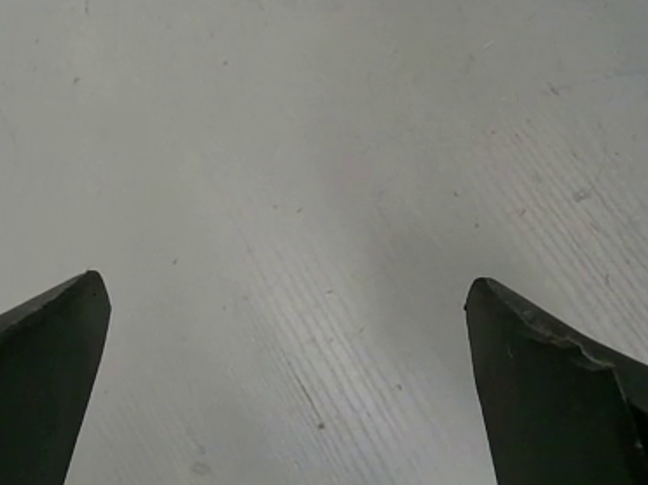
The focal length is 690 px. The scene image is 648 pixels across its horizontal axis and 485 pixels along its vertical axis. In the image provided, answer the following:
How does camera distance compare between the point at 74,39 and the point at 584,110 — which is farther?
the point at 74,39

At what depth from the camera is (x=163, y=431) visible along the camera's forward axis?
0.286 m

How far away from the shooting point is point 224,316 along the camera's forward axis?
281mm

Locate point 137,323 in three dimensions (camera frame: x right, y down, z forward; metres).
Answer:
(-0.079, 0.034, 0.291)

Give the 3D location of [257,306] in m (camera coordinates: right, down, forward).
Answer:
(-0.027, 0.026, 0.278)

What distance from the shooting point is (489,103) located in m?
0.257

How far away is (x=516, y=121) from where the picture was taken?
25.4 cm

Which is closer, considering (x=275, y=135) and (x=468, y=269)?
(x=468, y=269)

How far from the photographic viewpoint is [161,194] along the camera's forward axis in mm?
290

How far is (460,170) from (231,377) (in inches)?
4.84

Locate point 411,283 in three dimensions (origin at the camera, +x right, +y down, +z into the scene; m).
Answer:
(0.033, 0.015, 0.262)

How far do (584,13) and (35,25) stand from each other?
0.237 meters

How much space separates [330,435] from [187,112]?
5.70 inches

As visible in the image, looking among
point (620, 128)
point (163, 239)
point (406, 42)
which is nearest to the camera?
point (620, 128)

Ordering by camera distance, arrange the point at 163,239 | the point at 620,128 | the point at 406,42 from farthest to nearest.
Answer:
the point at 163,239
the point at 406,42
the point at 620,128

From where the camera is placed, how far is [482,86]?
258 millimetres

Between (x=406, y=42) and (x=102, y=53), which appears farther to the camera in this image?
(x=102, y=53)

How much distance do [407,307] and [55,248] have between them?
15.8 centimetres

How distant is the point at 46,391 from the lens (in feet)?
0.385

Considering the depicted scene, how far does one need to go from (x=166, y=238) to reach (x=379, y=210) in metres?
0.092

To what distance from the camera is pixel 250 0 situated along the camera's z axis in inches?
11.12

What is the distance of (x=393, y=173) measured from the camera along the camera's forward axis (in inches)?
10.45

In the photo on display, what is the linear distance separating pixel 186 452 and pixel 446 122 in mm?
169
